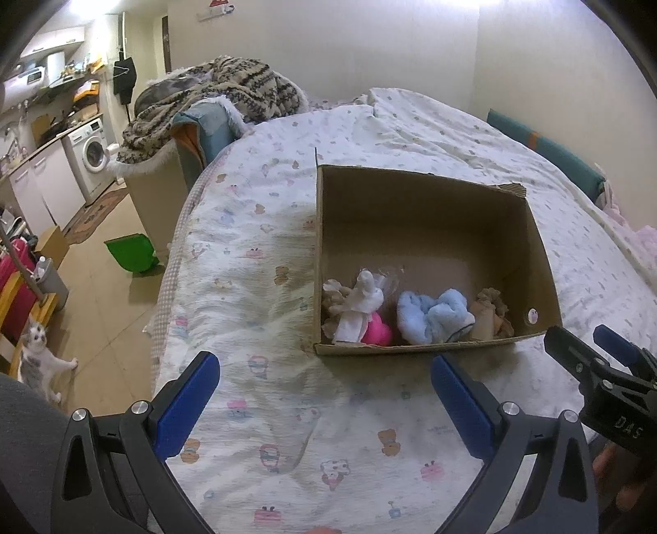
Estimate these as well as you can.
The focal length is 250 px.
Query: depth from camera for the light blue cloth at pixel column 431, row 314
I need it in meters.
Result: Estimated at 0.231 meters.
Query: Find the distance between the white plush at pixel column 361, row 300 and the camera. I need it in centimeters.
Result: 23.7 centimeters from the camera.
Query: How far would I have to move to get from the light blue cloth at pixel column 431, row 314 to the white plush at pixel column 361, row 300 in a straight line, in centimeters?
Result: 7.2 centimeters or so.
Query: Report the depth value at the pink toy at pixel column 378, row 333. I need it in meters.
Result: Close to 0.246 meters.
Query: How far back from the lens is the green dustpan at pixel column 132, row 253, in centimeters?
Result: 85.7 centimeters or so.
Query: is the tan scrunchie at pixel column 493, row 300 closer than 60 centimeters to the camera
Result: yes
